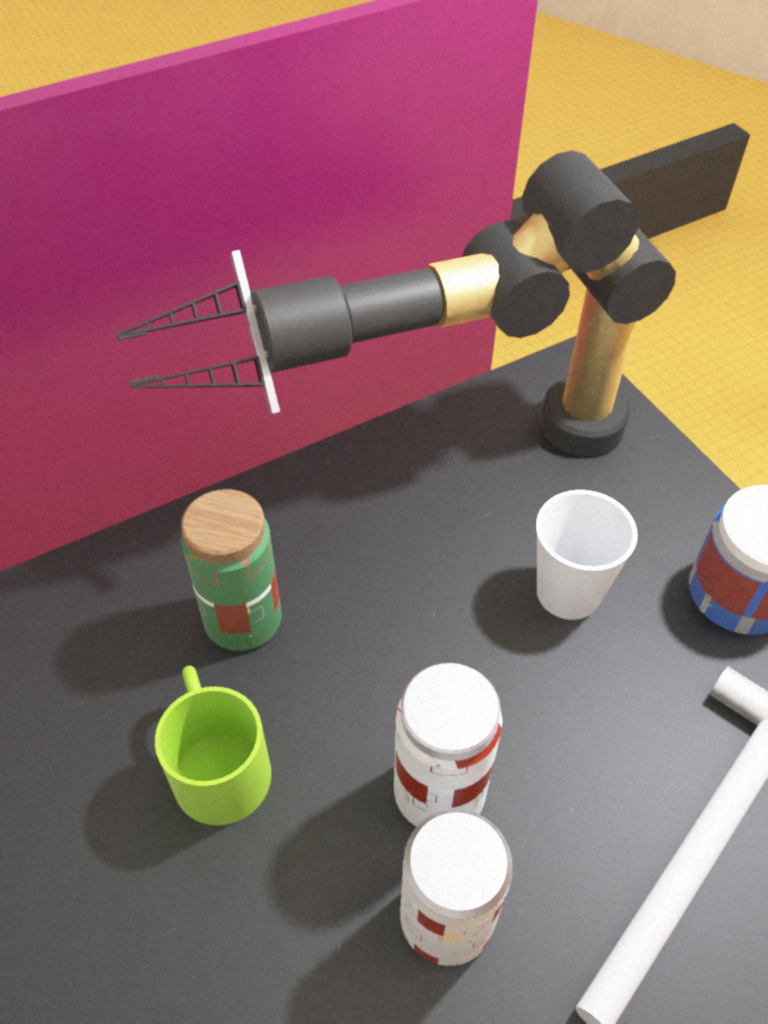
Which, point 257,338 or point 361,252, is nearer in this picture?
point 257,338

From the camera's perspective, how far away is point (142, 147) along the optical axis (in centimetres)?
82.1

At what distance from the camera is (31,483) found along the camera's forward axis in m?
1.026

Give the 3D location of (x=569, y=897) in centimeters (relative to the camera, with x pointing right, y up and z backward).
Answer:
(13.2, -27.5, -68.8)

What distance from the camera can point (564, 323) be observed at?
7.184ft

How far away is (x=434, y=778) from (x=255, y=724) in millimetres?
150

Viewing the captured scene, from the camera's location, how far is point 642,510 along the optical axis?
90.4cm

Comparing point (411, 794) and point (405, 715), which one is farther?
point (411, 794)

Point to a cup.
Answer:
(582, 542)

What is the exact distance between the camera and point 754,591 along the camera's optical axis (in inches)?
30.26

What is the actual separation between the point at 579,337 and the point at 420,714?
409 millimetres

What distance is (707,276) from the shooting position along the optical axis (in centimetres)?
229.5

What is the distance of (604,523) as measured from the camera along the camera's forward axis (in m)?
0.809

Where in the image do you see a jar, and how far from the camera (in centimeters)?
(232, 568), 71.2 centimeters

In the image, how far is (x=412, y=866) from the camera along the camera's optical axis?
581 millimetres

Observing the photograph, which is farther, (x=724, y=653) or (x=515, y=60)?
(x=515, y=60)

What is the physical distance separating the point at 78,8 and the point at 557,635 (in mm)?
3088

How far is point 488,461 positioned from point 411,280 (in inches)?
10.17

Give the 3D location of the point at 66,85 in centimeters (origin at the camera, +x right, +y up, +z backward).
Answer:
(-25.2, 33.8, -76.4)
